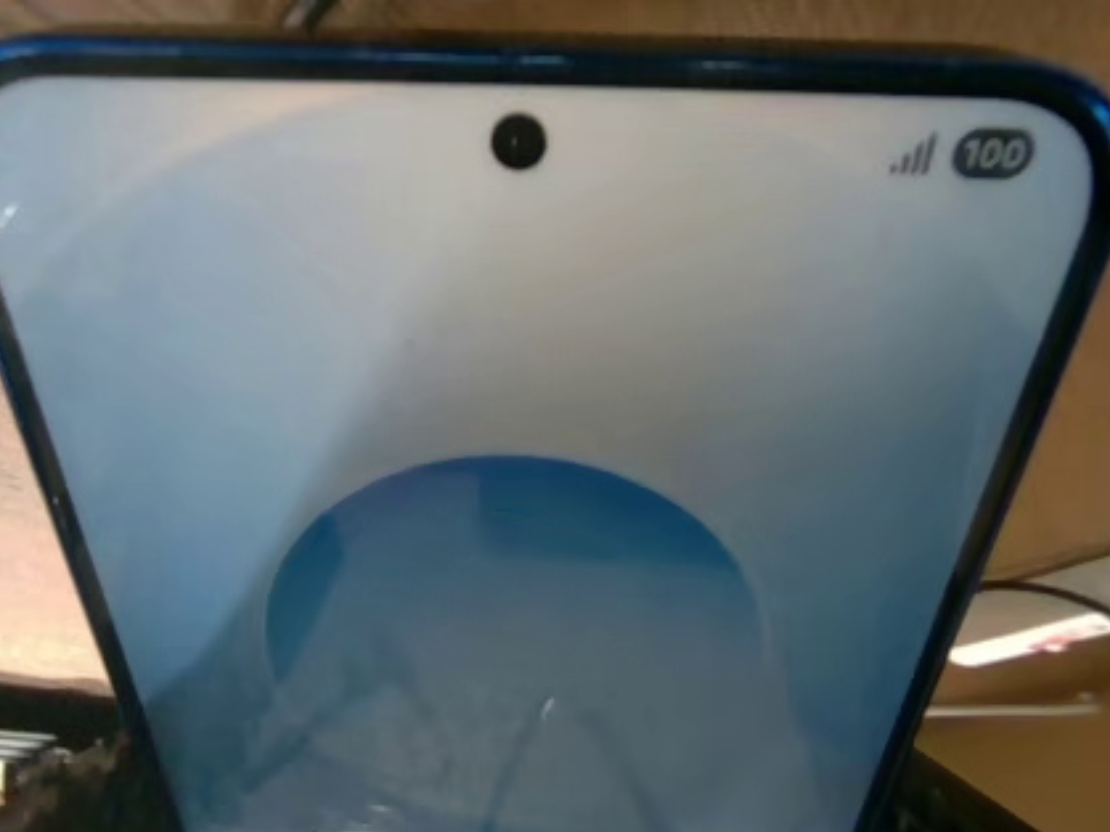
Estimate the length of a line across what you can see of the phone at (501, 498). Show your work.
Physical size ≈ 7.9 cm
Edges: (43, 492), (1008, 505)
Size in pixels = sqrt((1008 - 43)^2 + (505 - 492)^2) = 965 px
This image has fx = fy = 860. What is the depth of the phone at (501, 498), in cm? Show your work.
Distance = focal length * physical size / size in pixels = 860 * 7.9 / 965 = 7.0 cm
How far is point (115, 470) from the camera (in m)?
0.07
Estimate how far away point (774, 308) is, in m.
0.06
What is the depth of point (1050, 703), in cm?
74.7
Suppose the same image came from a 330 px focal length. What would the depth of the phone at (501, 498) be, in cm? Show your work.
Distance = focal length * physical size / size in pixels = 330 * 7.9 / 965 = 2.7 cm
